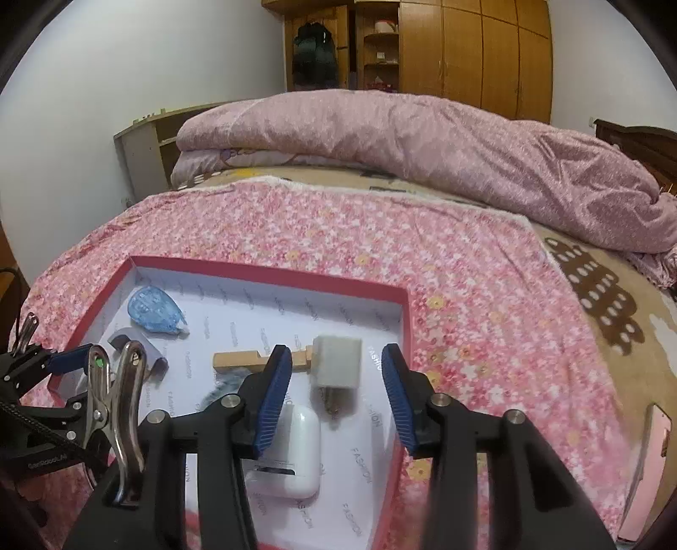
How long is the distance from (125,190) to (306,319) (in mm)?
1703

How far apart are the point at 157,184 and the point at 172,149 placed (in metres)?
0.210

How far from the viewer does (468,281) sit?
235 mm

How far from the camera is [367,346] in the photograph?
0.177 m

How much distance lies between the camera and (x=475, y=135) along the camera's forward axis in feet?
1.506

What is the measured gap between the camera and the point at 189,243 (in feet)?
0.958

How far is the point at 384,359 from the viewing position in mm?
116

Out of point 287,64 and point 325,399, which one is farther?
point 287,64

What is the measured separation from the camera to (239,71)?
5.659 feet

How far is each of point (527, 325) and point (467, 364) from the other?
0.099m

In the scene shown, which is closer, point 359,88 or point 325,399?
point 325,399

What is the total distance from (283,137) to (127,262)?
495 millimetres

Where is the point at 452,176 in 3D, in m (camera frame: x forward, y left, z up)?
(0.457, -0.229, 0.217)

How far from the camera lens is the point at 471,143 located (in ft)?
1.499

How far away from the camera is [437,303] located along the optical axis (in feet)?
0.635

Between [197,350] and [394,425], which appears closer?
[394,425]

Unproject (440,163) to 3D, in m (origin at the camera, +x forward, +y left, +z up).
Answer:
(0.467, -0.209, 0.248)
